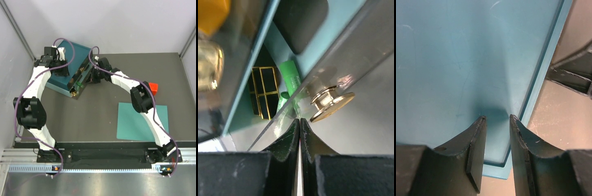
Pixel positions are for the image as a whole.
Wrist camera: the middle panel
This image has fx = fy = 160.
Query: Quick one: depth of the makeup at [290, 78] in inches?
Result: 7.6 inches
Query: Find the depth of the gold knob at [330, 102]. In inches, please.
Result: 4.7 inches
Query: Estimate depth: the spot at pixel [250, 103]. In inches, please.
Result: 10.5 inches
